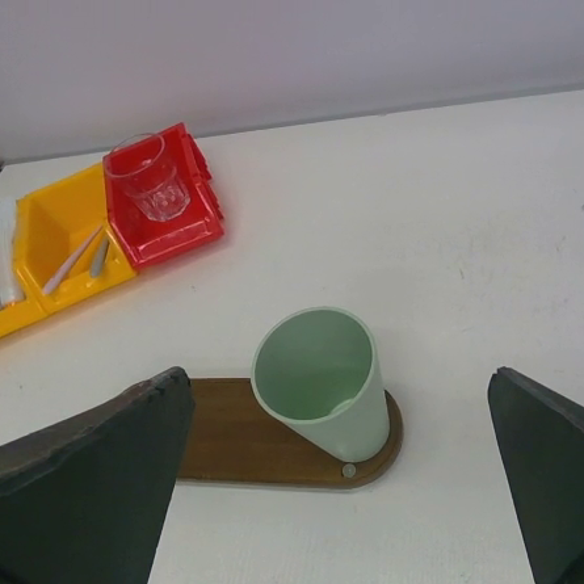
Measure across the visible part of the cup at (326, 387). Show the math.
True size ≈ 8.2 cm
Opposite edges: (297, 432), (366, 327)
Size in pixels = √((366 - 297)² + (432 - 327)²) = 126 px
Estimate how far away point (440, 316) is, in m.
0.512
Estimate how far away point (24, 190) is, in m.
0.845
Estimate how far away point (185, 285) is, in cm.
62.5
